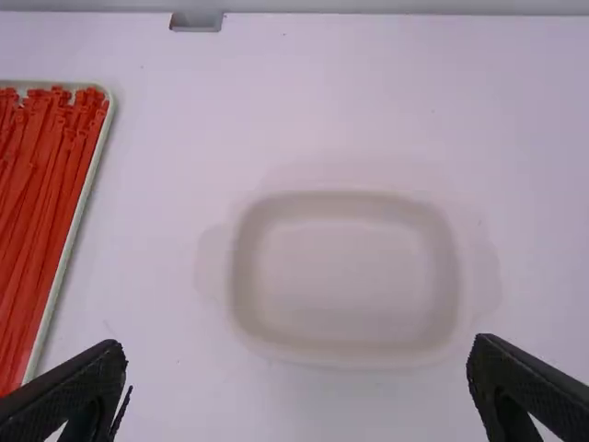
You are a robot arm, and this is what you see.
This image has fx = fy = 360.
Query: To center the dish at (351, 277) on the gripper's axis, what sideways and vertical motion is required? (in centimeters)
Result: 4.8 right, then 11.0 down
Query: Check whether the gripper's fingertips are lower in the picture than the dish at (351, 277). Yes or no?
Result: yes
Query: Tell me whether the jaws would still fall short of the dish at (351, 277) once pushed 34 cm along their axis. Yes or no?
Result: no
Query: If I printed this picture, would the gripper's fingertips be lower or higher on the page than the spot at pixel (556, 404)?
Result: higher
